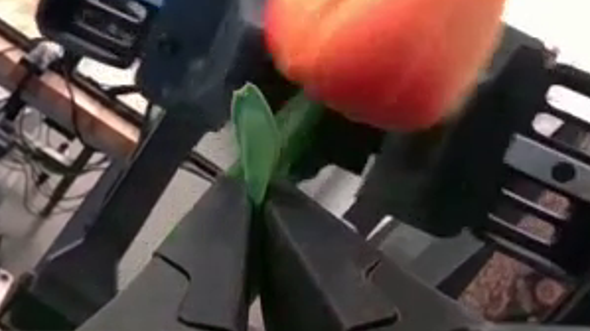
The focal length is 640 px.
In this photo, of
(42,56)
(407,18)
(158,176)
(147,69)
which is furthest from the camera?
(42,56)

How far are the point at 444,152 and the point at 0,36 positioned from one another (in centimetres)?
154.6

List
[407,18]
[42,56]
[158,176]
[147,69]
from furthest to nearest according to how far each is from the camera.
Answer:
[42,56] → [158,176] → [147,69] → [407,18]

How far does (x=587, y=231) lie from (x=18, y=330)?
19.77 inches

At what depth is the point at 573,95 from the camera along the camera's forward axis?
194mm

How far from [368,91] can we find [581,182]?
10.5 centimetres

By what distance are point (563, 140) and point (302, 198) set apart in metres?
0.119

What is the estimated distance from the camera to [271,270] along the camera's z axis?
0.089 metres

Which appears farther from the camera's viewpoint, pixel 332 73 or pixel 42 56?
pixel 42 56

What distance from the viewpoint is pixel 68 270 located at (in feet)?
1.763

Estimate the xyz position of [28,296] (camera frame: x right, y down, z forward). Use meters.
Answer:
(-0.232, 0.115, 0.543)

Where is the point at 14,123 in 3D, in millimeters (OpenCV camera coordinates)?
(-1162, -170, 2515)

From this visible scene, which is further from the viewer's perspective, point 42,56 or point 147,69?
point 42,56

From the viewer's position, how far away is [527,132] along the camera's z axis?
0.179m

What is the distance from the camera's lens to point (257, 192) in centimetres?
9.8

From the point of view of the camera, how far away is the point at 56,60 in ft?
5.117

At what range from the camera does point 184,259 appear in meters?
0.074

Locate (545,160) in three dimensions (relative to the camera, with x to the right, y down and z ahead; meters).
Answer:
(0.066, -0.002, 0.184)

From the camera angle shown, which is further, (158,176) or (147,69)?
(158,176)

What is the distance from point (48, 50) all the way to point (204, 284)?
1658 millimetres

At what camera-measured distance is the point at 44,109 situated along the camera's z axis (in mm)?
1466

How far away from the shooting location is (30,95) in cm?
145.3
